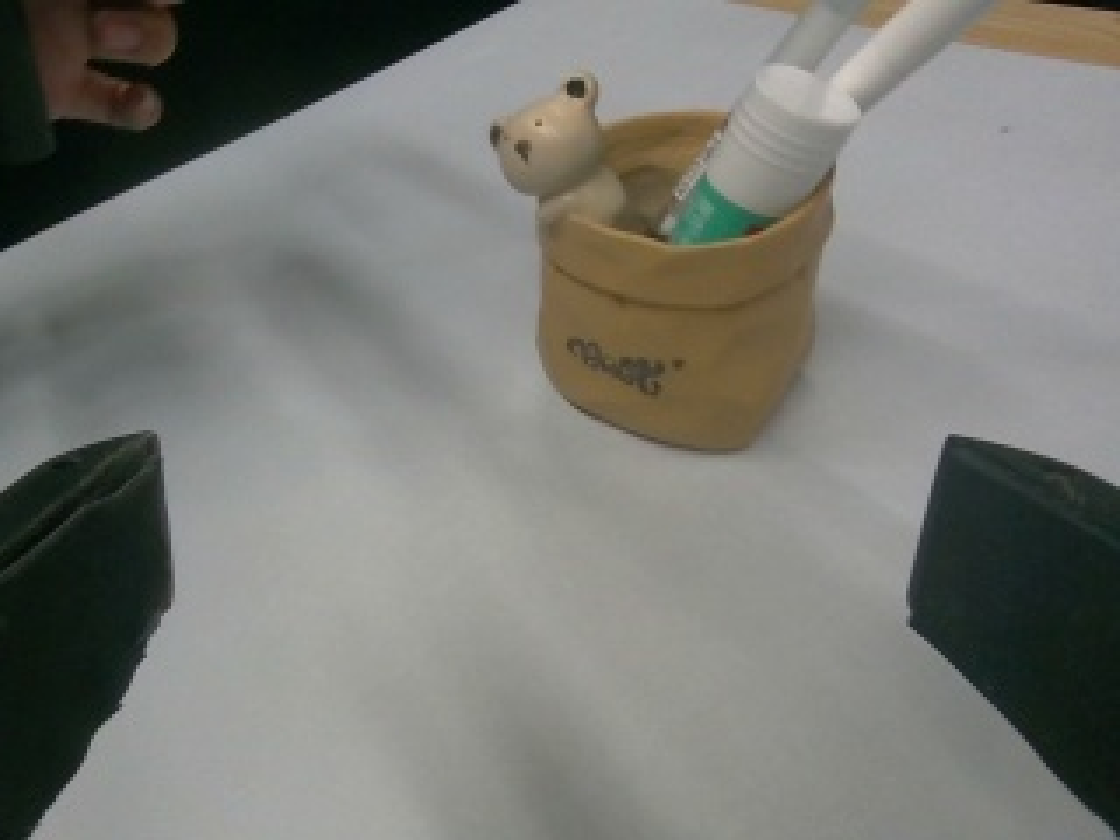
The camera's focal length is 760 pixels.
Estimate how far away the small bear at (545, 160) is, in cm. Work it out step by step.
Physical size ~ 2.6 cm
Opposite edges: (506, 171), (604, 145)
Apparent size = sqrt((604 - 506)**2 + (171 - 145)**2) = 101 px
Distance from the camera = focal length * physical size / apparent size = 760 * 2.6 / 101 = 19.6 cm
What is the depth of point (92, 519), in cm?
6.8
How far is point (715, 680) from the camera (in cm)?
18.5
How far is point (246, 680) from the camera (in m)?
0.216
